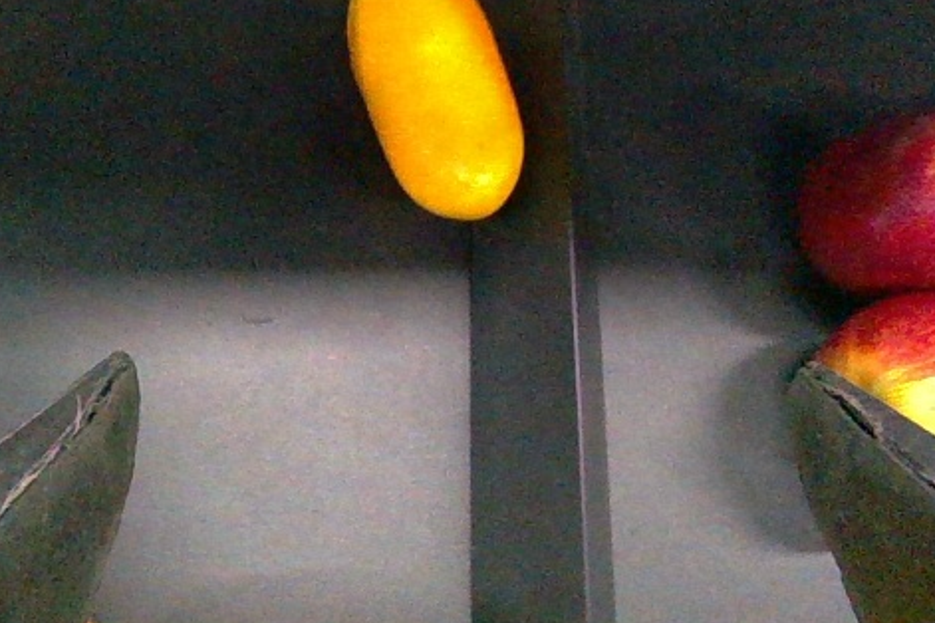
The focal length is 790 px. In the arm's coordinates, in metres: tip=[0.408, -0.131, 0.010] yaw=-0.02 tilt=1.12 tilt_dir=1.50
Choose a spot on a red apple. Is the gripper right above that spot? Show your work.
Red apple: pixel (916, 201)
Spot straight below the gripper: (344, 603)
Gap right in the picture ≈ 0.190 m
Gap up in the picture ≈ 0.123 m
Picture right, in the arm's axes = (cos(yaw), sin(yaw)) = (cos(-0.02), sin(-0.02)) = (1.000, -0.020)
Picture up, in the arm's axes = (-sin(yaw), cos(yaw)) = (0.020, 1.000)
Move = gap right × picture right + gap up × picture up = 0.190 × (1.000, -0.020) + 0.123 × (0.020, 1.000) = (0.192, 0.119) m
Target = tip + move = (0.408, -0.131) + (0.192, 0.119) = (0.600, -0.012) m
Distance to move = √(0.192² + 0.119²) = 0.226 m
Lined up (within 0.02 m)? 0.226 ≥ 0.02, so no
